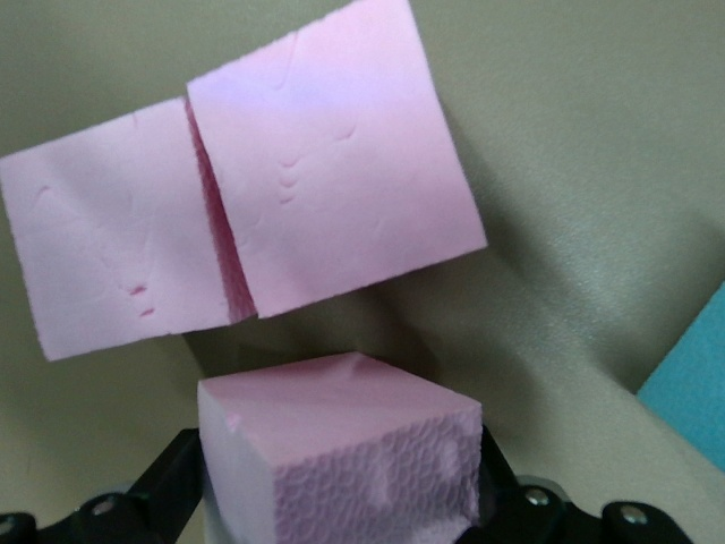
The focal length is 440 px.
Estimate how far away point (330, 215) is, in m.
0.103
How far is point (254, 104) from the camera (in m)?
0.105
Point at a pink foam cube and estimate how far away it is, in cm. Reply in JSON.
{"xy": [107, 204], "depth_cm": 11.8}
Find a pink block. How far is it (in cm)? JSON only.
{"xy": [346, 193], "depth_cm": 10.1}
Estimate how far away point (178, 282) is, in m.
0.116
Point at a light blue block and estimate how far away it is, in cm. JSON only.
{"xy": [683, 391], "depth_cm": 12.1}
